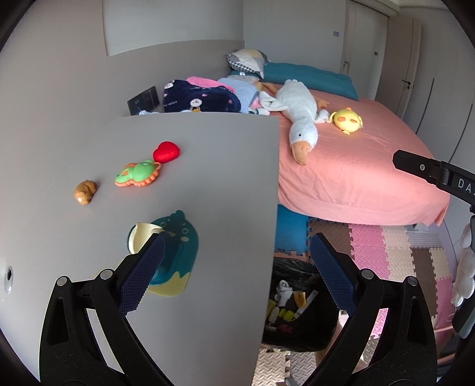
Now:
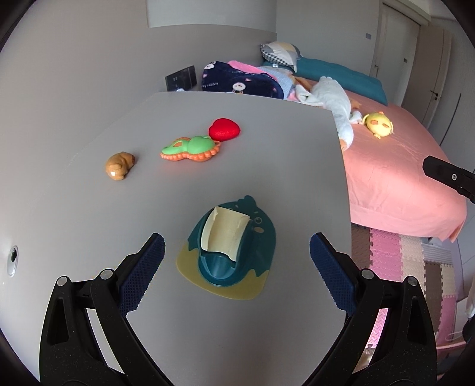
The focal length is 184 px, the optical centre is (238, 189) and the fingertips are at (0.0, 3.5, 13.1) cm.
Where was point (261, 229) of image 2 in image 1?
[186, 238]
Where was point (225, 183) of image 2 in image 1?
[162, 202]
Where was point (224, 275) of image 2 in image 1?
[157, 277]
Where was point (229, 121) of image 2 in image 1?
[170, 144]
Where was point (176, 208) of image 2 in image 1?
[125, 226]
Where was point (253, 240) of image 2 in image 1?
[178, 248]
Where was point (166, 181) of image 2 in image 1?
[118, 204]
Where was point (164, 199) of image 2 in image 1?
[116, 219]
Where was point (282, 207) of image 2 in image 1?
[207, 218]
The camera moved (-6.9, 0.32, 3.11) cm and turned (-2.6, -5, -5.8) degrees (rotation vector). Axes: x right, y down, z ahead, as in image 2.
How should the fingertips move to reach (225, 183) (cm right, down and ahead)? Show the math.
In image 1: (162, 202)
Lens distortion: too large to triangulate
Depth by eye ≈ 21.3 cm
Right of the camera = (x − centre x) × depth ÷ focal length = (225 − 238) × 21.3 ÷ 184 = -1.5 cm
Down from the camera = (y − centre y) × depth ÷ focal length = (183 − 189) × 21.3 ÷ 184 = -0.7 cm
From the fingertips = (right, down, depth) − fingertips = (-1.5, -0.7, 21.3) − (0.0, 3.5, 13.1) = (-1.5, -4.2, 8.2) cm
Is that point where the fingertips would close? no
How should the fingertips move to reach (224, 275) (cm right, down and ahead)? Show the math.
In image 1: (157, 277)
Lens distortion: too large to triangulate
Depth by eye ≈ 13.6 cm
Right of the camera ≈ -1.1 cm
Down from the camera ≈ 7.0 cm
From the fingertips = (right, down, depth) − fingertips = (-1.1, 7.0, 13.6) − (0.0, 3.5, 13.1) = (-1.1, 3.5, 0.5) cm
Is that point where the fingertips would close? no
